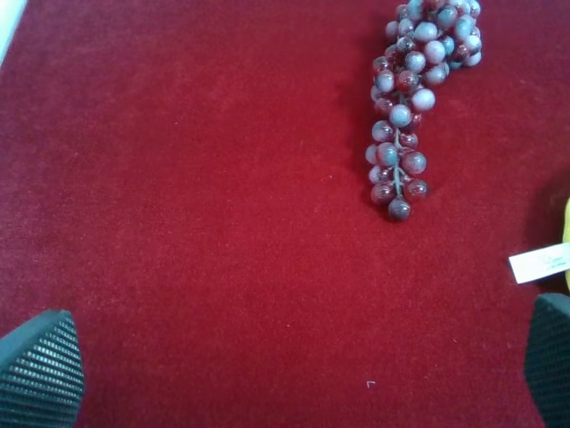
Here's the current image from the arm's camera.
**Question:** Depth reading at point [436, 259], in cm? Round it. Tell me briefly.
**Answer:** The depth is 40 cm.

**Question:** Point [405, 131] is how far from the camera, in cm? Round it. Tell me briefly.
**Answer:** It's roughly 45 cm from the lens.

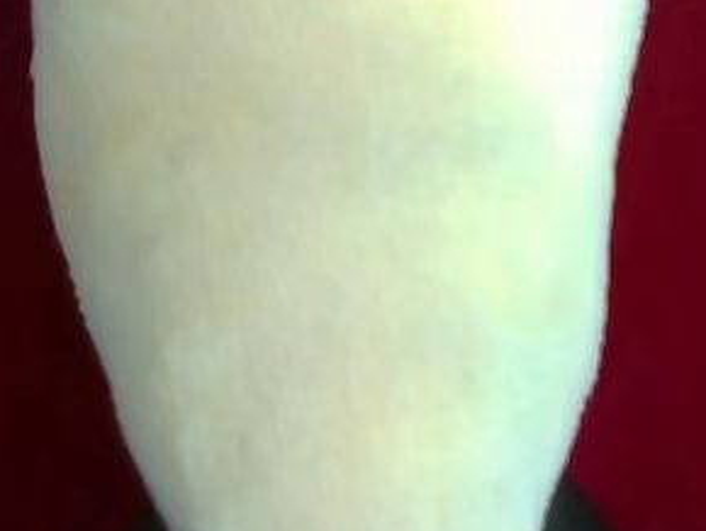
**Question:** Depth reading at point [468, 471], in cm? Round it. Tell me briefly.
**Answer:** The depth is 9 cm.

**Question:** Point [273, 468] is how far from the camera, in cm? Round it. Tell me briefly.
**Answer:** It's roughly 9 cm from the lens.

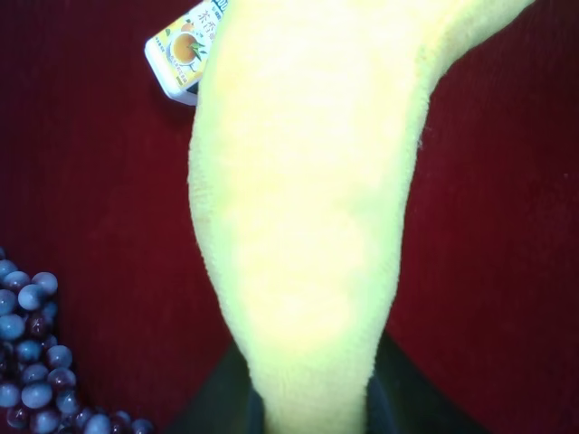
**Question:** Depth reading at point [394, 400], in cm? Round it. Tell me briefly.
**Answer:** The depth is 9 cm.

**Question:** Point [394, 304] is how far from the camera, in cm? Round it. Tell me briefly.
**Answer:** It's roughly 35 cm from the lens.

